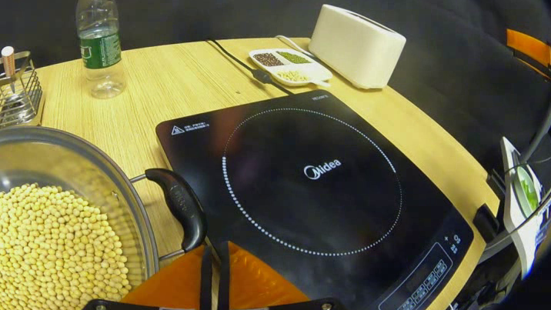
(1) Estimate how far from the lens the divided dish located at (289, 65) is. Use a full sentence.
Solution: The divided dish located at (289, 65) sits 45 cm from the camera.
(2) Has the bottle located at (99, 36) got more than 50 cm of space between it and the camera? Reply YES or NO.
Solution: NO
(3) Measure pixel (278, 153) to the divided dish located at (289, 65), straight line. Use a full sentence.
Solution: Taking depth into account, pixel (278, 153) and the divided dish located at (289, 65) are 29 cm apart.
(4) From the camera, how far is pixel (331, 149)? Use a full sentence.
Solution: The camera sees pixel (331, 149) at a depth of 26 cm.
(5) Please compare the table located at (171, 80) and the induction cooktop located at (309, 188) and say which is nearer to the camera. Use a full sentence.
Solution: The nearer to the camera, of the table located at (171, 80) and the induction cooktop located at (309, 188), is the induction cooktop.
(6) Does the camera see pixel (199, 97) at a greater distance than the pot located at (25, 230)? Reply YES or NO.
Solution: YES
